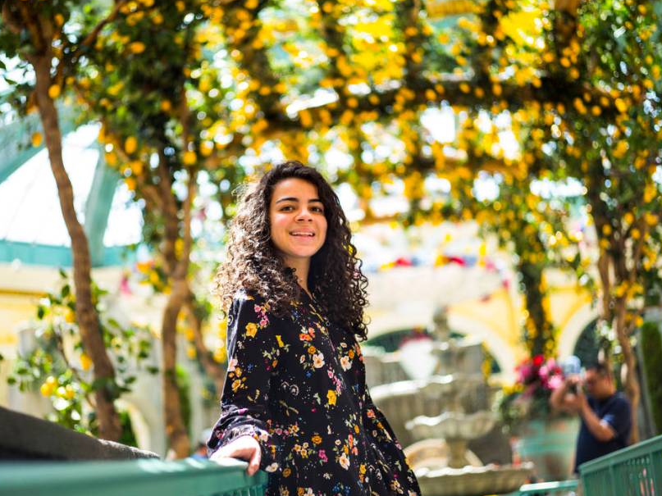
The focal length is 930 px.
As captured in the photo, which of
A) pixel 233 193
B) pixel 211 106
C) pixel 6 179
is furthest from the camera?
pixel 6 179

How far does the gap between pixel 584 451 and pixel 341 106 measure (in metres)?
2.86

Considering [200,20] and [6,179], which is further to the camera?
[6,179]

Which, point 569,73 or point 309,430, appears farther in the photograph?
point 569,73

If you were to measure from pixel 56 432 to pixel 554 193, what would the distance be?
7068mm

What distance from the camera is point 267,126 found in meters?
6.74

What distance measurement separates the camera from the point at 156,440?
439 inches

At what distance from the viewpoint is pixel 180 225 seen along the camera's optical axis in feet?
22.1

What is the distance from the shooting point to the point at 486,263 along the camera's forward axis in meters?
11.2

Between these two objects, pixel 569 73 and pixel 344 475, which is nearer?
pixel 344 475

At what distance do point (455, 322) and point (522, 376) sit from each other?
11064mm

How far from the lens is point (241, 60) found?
685 cm

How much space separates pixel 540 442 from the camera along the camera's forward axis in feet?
28.3

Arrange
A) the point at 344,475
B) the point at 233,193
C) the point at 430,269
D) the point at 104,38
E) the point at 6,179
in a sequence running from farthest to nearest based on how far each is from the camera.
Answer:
the point at 6,179 > the point at 430,269 > the point at 104,38 > the point at 233,193 > the point at 344,475

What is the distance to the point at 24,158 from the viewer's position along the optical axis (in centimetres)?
1332

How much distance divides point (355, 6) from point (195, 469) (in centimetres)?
561

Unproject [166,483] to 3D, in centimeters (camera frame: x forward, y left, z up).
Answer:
(125, 22, -32)

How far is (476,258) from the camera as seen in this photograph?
13.1m

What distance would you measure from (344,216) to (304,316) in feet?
1.73

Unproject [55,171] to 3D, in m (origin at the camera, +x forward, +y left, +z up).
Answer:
(4.32, 1.28, 0.35)

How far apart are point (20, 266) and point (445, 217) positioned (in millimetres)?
8848

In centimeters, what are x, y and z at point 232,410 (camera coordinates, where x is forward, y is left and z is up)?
(219, 23, -38)

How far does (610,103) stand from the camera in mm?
5855
